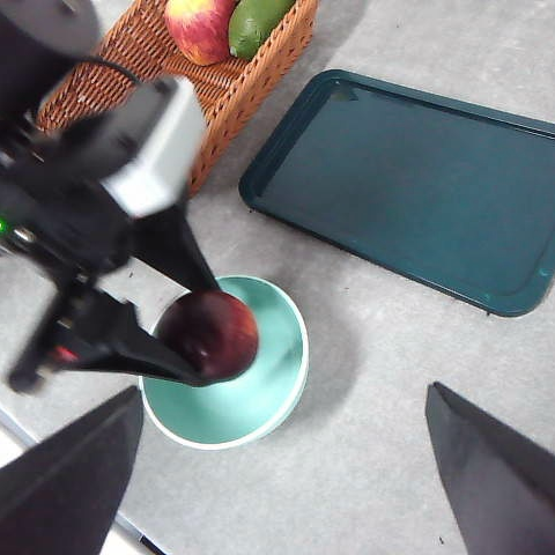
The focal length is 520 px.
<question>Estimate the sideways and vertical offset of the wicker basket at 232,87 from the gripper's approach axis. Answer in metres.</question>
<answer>left 0.044 m; up 0.061 m</answer>
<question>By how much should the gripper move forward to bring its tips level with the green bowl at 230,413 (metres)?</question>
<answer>approximately 0.215 m</answer>
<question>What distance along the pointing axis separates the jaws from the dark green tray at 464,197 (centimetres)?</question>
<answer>approximately 29.8 cm</answer>
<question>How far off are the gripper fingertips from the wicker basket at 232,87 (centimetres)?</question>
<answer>approximately 38.0 cm</answer>
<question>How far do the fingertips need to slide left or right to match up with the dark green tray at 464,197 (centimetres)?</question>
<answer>right 14.0 cm</answer>
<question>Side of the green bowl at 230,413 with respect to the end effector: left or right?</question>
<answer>left</answer>
